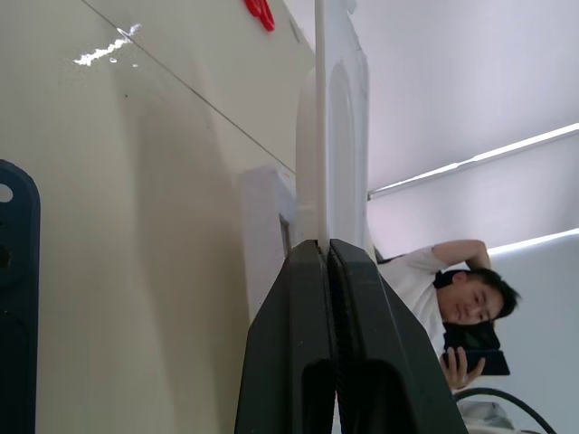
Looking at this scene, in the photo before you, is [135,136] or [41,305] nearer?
[41,305]

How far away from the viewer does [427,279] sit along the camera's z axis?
3.493ft

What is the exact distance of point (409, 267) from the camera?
106.3 centimetres

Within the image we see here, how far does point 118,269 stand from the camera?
15.3 cm

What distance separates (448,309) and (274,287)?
3.616ft

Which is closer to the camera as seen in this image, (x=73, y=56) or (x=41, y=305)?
(x=41, y=305)

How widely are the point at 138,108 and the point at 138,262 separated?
93mm

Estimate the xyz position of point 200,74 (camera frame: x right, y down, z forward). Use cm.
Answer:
(-7.3, -11.6, 28.3)

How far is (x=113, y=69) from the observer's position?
19.3 centimetres

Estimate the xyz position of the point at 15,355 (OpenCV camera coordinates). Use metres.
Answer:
(-0.081, 0.040, 0.103)

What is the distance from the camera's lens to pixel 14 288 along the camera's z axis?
0.352ft

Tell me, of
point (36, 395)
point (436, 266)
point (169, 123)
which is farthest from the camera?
point (436, 266)

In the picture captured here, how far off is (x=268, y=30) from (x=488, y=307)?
3.123 feet

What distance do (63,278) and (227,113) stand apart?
0.210m

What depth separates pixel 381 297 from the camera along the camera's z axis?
0.068m

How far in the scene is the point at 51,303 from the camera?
12.2cm

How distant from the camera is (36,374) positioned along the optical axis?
0.355ft
